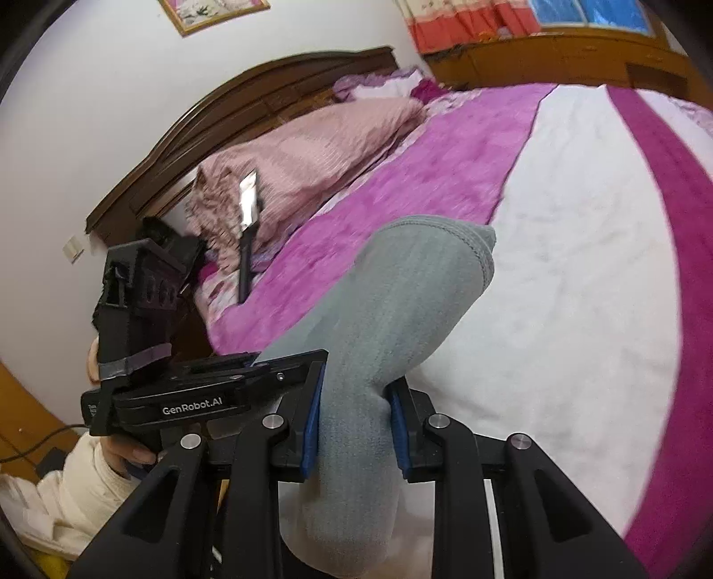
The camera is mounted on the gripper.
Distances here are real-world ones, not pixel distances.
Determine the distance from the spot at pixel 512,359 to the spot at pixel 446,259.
About 15.8 cm.
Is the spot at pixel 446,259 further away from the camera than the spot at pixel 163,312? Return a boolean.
false
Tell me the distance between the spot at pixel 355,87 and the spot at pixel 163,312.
Around 151.4 cm.
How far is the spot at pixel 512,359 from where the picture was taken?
20.2 cm, roughly.
